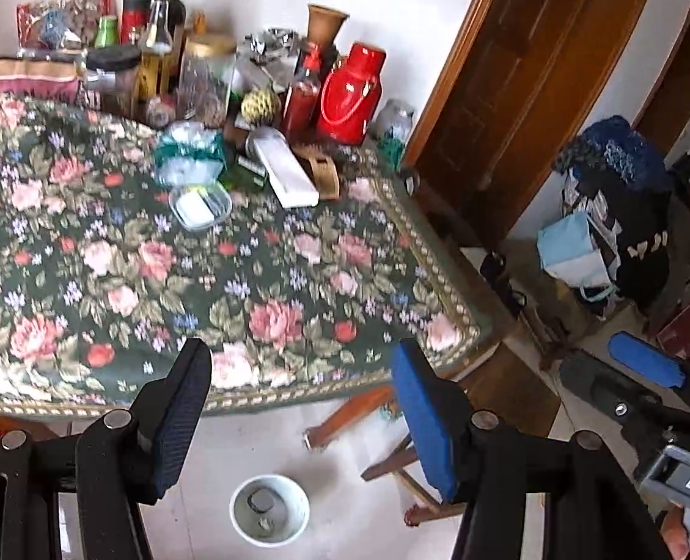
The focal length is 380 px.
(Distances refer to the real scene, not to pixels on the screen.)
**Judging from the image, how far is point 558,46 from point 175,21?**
159.3 centimetres

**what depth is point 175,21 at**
51.1 centimetres

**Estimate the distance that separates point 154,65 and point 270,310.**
48.4 centimetres

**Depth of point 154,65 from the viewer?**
50.8 centimetres

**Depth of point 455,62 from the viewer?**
95.1 centimetres

